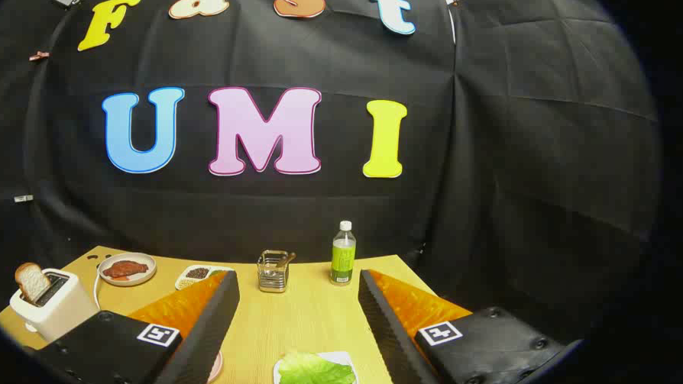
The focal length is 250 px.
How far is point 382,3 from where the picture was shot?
761 millimetres

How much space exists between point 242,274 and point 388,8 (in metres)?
1.295

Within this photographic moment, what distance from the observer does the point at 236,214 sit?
0.781 m

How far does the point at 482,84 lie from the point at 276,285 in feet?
3.676

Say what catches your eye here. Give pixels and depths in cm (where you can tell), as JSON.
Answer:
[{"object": "toaster", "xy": [57, 304]}, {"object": "bread slice", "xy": [31, 281]}, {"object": "wooden table", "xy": [305, 316], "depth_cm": 51.9}, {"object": "small white tray", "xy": [342, 357], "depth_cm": 38.1}]

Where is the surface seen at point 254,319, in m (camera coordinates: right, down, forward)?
(-0.185, 0.344, 0.484)

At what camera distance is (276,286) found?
607mm

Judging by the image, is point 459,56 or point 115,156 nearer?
point 115,156

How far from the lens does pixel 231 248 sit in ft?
2.619

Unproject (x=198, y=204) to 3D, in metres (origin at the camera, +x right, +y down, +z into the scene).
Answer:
(-0.473, 0.058, 0.739)

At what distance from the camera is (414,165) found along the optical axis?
932 millimetres

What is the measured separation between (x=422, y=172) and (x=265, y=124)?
621mm

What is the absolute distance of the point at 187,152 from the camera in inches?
27.30

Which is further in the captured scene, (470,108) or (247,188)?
(470,108)

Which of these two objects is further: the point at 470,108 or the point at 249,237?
the point at 470,108

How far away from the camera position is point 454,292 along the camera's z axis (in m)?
0.949

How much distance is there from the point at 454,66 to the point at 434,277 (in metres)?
1.063

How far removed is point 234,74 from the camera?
2.232 ft
